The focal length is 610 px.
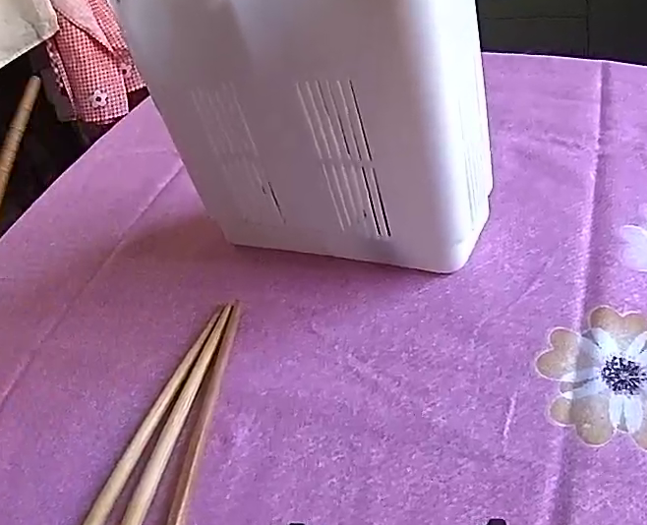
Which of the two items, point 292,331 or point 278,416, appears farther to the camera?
point 292,331

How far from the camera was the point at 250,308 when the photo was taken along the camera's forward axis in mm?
278

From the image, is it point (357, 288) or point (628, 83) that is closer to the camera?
point (357, 288)

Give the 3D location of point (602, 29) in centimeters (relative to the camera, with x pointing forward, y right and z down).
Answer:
(154.7, 77.0, -71.8)

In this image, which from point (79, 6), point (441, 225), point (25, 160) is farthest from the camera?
point (25, 160)

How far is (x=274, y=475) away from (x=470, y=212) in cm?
13.1

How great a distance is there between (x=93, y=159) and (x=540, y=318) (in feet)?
1.271

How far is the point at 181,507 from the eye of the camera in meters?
0.203

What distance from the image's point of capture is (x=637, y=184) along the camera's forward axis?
279 mm

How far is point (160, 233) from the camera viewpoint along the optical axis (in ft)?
1.153

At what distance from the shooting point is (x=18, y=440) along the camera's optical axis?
0.848 ft

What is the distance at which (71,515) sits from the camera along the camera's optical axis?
0.217m

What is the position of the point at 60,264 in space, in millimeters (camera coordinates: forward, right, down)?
(364, -168, -5)

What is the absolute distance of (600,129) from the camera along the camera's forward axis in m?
0.324

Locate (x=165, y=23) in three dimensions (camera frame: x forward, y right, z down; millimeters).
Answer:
(225, -64, -98)

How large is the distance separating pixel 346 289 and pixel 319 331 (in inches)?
1.03

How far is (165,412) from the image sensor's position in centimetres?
24.7

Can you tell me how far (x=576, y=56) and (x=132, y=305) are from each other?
5.548ft

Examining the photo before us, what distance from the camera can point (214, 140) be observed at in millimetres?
263

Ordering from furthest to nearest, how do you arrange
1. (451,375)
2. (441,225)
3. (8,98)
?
1. (8,98)
2. (441,225)
3. (451,375)

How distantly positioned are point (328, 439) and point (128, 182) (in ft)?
0.919

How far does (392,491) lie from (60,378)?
18.3 centimetres

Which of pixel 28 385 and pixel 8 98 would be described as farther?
pixel 8 98
